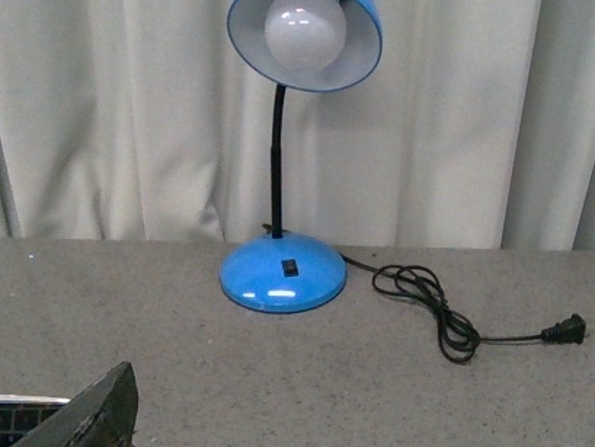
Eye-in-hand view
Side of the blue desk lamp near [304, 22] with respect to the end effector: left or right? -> I'd say left.
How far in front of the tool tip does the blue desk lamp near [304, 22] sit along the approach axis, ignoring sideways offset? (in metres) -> 0.355 m or so.
